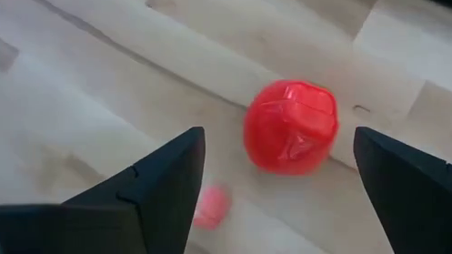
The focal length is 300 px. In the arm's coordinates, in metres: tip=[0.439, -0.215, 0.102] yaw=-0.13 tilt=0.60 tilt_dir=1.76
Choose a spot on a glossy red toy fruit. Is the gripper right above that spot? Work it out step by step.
Glossy red toy fruit: at (290, 127)
Spot straight below the gripper: (299, 143)
Gap right in the image ≈ -0.005 m
Gap up in the image ≈ 0.008 m
Image right, in the arm's axes = (cos(yaw), sin(yaw)) = (cos(-0.13), sin(-0.13)) = (0.992, -0.130)
Image up, in the arm's axes = (-sin(yaw), cos(yaw)) = (0.130, 0.992)
Move = gap right · image right + gap up · image up = -0.005 · (0.992, -0.130) + 0.008 · (0.130, 0.992) = (-0.004, 0.009) m
Goal = tip + move = (0.439, -0.215) + (-0.004, 0.009) = (0.435, -0.206) m
Distance to move = √((-0.004)² + 0.009²) = 0.010 m
Lined up (within 0.02 m)? 0.010 < 0.02, so yes
